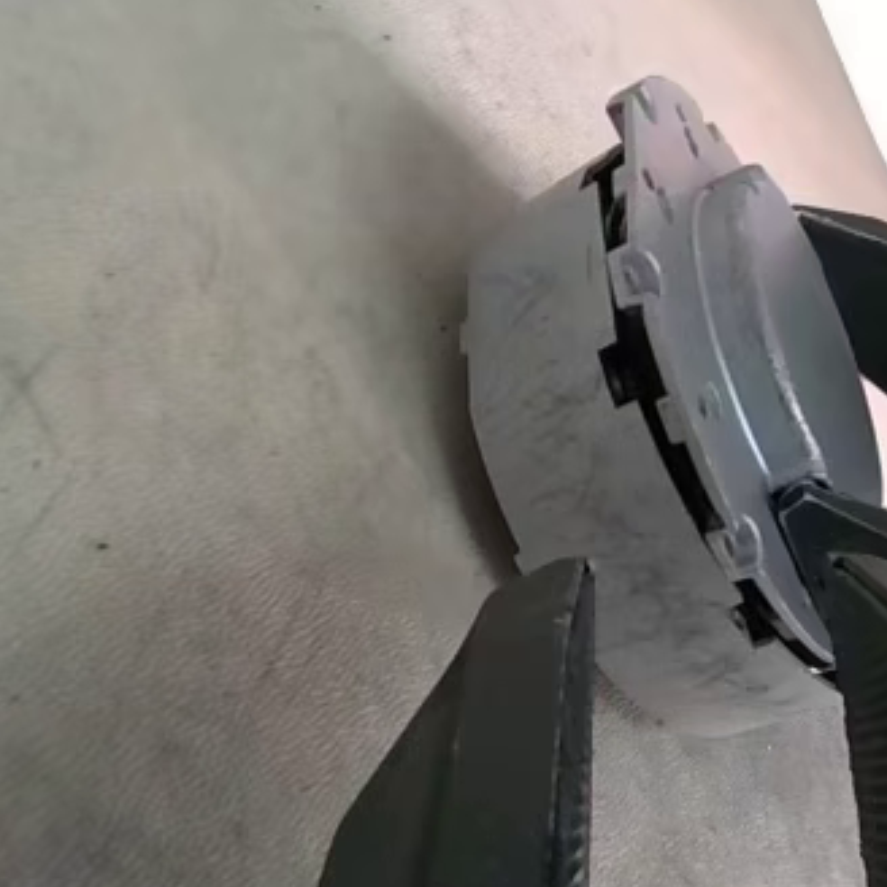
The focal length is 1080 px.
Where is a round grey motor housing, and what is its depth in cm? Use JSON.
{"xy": [663, 379], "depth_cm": 13.0}
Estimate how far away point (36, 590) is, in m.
0.09
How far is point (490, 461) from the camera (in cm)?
14.4
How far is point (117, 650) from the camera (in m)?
0.10
